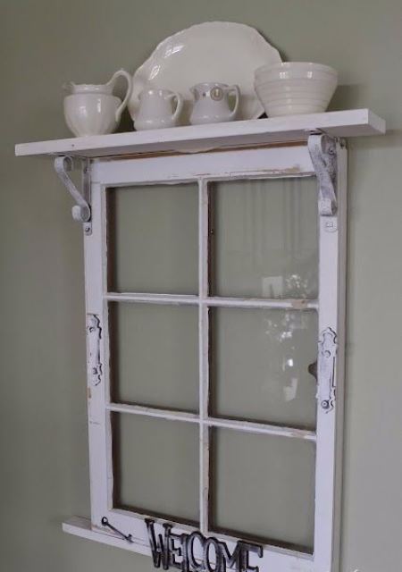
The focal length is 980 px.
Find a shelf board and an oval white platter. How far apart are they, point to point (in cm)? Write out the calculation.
Shelf board: pixel (213, 136), depth ≈ 180.6 cm
Oval white platter: pixel (207, 64), depth ≈ 198.9 cm
Gap across the image ≈ 17.3 cm
Depth gap = 198.9 − 180.6 = 18.3 cm
Total distance = √(gap across the image² + depth gap²) = √(17.3² + 18.3²) = 25.2 cm
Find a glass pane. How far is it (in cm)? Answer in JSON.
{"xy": [264, 487], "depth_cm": 202.0}
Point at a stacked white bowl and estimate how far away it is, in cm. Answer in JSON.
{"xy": [295, 88], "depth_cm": 174.6}
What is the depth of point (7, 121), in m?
2.29
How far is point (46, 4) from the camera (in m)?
2.21
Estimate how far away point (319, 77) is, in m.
1.74
